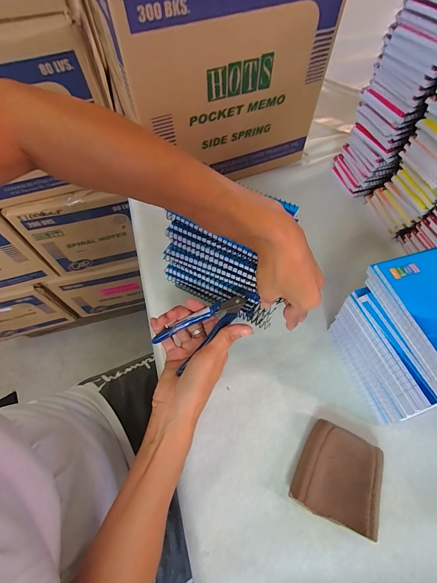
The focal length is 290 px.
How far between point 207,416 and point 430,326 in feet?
0.857

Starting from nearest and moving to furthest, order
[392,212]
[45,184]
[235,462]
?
[235,462] → [392,212] → [45,184]

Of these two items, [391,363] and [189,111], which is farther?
[189,111]

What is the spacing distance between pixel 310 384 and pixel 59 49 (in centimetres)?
64.7

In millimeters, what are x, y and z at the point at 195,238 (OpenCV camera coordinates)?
(-27, -62, 334)

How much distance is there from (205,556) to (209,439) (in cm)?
10.7

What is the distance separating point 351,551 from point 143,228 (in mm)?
501

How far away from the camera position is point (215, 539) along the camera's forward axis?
0.985 ft

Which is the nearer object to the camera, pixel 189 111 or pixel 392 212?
pixel 189 111

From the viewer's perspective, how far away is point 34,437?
358mm

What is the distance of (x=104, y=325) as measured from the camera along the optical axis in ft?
4.443

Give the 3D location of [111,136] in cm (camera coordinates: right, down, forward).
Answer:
(-7.8, -11.3, 20.9)

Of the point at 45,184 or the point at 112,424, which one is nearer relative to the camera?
the point at 112,424

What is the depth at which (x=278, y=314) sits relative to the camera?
1.372 feet

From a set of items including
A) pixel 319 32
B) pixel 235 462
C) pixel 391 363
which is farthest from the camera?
pixel 319 32

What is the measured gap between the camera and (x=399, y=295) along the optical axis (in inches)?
10.91

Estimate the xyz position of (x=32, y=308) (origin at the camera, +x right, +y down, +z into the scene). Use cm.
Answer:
(-68.1, 6.3, 104.8)

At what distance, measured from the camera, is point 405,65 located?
375 millimetres

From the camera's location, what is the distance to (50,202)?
691 mm

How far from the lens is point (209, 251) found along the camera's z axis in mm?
336

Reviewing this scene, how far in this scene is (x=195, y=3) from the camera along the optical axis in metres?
0.319

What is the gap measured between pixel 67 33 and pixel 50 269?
0.632 m

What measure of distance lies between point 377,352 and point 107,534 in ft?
1.058
